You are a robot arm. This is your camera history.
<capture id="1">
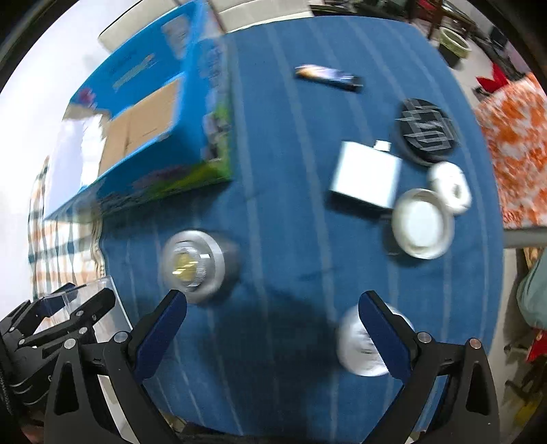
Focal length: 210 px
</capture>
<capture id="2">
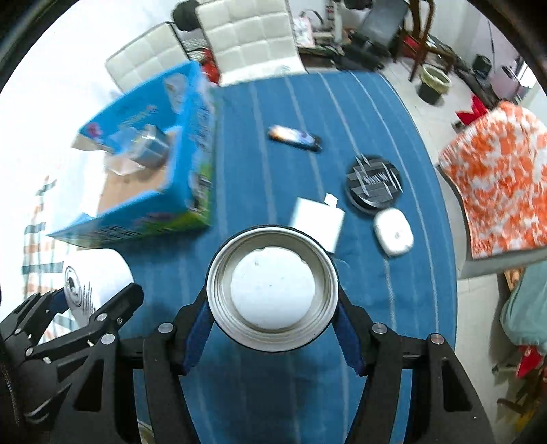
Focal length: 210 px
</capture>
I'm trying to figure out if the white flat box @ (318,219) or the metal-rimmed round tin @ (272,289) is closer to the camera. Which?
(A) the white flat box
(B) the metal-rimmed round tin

B

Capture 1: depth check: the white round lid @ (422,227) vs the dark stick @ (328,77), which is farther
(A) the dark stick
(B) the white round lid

A

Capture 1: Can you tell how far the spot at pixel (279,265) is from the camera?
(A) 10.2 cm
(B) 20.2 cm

B

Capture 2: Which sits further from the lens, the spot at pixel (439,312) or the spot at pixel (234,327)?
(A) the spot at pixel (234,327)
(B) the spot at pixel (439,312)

B

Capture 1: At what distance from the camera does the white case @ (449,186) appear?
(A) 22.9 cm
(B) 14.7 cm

B

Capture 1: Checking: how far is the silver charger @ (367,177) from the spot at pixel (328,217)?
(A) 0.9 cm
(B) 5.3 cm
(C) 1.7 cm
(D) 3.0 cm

B

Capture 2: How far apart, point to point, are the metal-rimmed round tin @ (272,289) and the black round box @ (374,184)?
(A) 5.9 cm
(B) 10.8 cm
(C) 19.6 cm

C

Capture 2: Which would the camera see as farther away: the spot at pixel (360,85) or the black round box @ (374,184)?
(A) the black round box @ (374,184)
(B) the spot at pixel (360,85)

B

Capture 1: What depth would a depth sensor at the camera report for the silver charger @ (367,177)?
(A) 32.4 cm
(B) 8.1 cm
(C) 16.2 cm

C

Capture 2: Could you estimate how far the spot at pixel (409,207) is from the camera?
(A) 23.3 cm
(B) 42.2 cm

A

